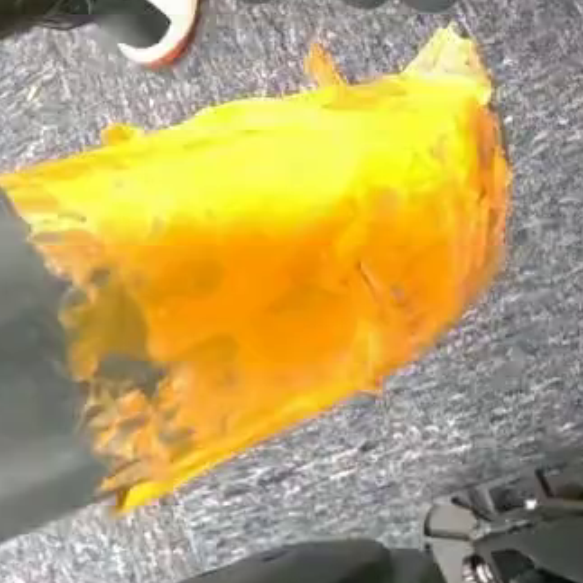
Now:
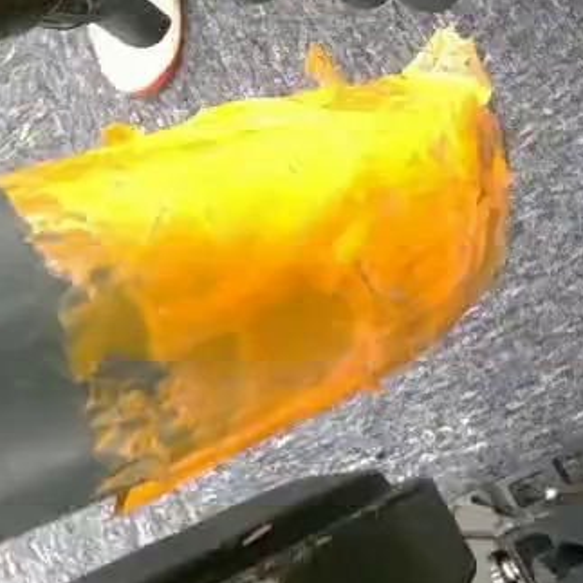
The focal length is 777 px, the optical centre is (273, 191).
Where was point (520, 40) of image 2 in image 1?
[542, 46]
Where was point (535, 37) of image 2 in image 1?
[557, 43]
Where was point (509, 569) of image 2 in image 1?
[483, 573]
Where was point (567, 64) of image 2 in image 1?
out of view
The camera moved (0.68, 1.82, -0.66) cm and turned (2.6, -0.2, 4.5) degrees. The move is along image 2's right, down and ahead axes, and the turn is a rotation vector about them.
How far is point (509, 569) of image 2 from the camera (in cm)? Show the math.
In image 1: (483, 573)
Lens distortion: small
Corrected for the turn = (483, 573) rotated by (-2.6, 0.2, -4.5) degrees = (522, 600)
Disparity in y = 600 - 569 = 31 px
Pixels from centre = 600 - 191 = 409 px
Depth = (focal length · move down - pixels from centre · move ahead) / disparity = (777 · 1.82 - 409 · (-0.66)) / 31 = (1414.14 - (-269.94)) / 31 = 1684.08 / 31 = 54.3 cm
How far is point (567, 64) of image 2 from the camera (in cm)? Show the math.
In image 1: out of view, so can't triangulate
Estimated depth ≈ 63.0 cm
